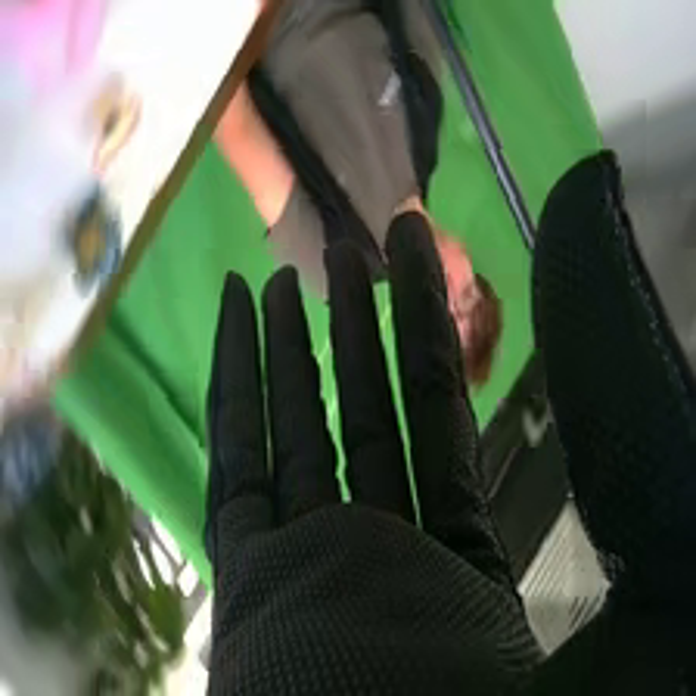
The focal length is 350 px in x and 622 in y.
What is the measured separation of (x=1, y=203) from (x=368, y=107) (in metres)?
0.72

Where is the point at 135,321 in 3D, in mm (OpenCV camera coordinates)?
(-823, -51, 1327)

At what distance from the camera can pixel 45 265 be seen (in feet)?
0.84

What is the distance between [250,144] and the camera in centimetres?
75.4

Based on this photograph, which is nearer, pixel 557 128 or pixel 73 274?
pixel 73 274

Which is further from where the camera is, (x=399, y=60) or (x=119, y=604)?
(x=119, y=604)

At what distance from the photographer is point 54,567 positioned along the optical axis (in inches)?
101.82

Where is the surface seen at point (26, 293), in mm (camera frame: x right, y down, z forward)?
(-236, -21, 252)

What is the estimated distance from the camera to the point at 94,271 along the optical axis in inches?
10.27

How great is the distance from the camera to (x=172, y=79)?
0.28 metres

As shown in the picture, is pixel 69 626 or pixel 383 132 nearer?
pixel 383 132

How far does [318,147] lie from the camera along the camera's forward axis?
2.697 ft

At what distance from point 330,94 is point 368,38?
0.11 meters

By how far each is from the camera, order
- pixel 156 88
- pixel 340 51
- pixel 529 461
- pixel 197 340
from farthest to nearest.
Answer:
pixel 529 461, pixel 197 340, pixel 340 51, pixel 156 88

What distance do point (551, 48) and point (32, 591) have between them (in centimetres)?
375.8

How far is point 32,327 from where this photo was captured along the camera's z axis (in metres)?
0.28

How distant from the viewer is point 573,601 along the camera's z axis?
1913 millimetres

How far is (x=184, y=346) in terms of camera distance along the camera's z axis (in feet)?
4.47

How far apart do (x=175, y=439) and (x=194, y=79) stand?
4.110 ft

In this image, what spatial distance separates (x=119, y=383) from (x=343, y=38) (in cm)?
112.7

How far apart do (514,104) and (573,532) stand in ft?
4.78

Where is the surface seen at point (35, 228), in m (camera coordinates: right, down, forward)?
(-0.206, -0.043, 0.227)

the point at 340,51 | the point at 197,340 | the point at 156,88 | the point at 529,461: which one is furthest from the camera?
the point at 529,461
